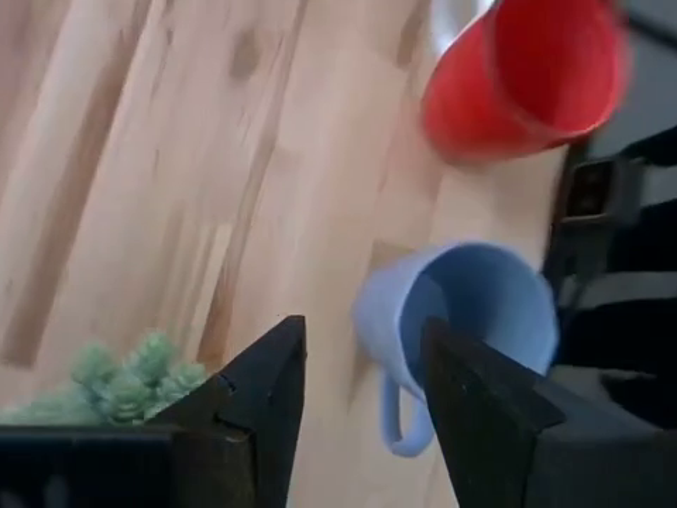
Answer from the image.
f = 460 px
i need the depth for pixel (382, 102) 32.5 centimeters
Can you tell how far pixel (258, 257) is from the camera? 29.7 centimeters
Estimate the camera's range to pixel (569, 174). 36.1 centimeters
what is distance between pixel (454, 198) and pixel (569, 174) 10.1 centimeters
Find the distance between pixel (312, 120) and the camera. 31.1 centimeters
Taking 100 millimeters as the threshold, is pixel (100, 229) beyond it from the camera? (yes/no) yes
